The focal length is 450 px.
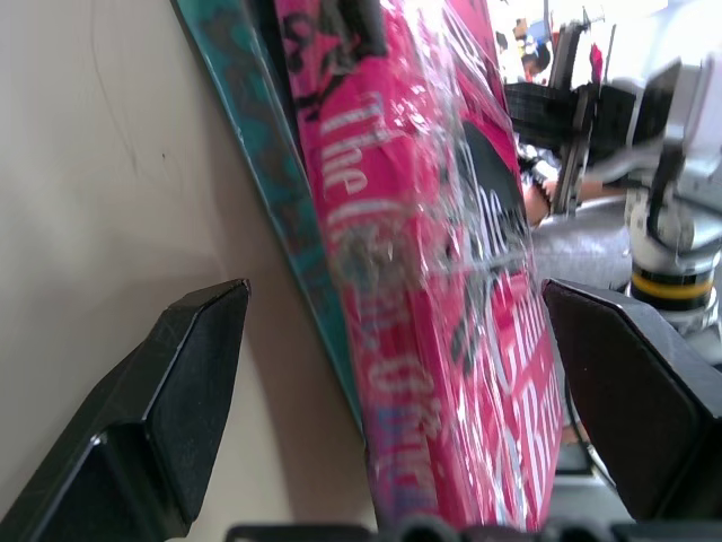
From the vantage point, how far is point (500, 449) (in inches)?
4.74

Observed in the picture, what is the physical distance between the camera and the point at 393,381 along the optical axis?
0.288 feet

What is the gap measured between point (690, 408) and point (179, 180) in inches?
4.19

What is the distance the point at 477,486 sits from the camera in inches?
3.78

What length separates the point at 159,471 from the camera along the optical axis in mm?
63

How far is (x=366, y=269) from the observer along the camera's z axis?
0.09 m

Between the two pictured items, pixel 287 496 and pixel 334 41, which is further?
pixel 287 496

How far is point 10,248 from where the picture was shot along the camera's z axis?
0.247 feet

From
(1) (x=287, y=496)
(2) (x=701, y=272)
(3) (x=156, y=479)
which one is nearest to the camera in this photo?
(3) (x=156, y=479)

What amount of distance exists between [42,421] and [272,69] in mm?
86

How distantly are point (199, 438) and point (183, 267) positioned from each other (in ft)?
0.14

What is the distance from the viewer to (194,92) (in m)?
0.11

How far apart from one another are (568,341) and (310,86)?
0.07m

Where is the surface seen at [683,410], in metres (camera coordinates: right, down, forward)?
(0.045, 0.019, 0.061)

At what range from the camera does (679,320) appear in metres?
0.34

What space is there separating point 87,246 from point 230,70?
5.3cm

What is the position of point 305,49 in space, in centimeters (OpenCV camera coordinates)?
(-1.1, -4.4, 8.7)

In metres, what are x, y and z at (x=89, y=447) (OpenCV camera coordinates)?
(-0.034, 0.022, 0.055)

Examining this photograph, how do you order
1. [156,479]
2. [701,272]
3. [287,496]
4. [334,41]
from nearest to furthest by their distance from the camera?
[156,479] → [334,41] → [287,496] → [701,272]

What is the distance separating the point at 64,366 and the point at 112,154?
4.4cm

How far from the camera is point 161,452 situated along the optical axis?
62 millimetres

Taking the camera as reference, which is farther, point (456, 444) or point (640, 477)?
point (456, 444)

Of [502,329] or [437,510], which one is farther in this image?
[502,329]
